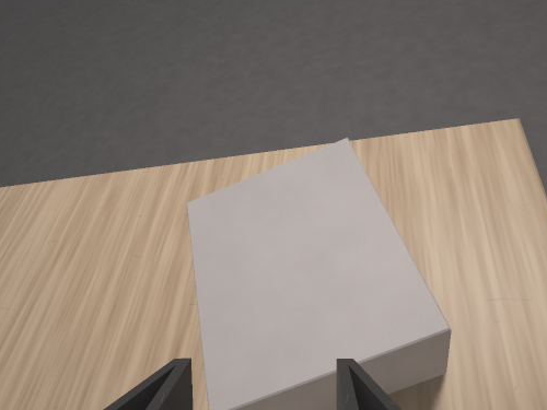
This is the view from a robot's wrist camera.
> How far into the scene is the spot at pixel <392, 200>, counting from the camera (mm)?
Approximately 306 millimeters.
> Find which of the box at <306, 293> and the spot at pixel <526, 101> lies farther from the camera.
The spot at pixel <526, 101>.
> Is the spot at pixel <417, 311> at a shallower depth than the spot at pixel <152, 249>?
Yes.
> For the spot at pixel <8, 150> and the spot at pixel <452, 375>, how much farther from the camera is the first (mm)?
Approximately 2213 millimeters.
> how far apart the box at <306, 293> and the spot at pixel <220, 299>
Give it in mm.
Approximately 47 millimeters.
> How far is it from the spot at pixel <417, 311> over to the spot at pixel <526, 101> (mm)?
Approximately 1588 millimeters.
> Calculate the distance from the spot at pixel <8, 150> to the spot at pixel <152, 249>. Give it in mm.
Approximately 2590 millimeters.
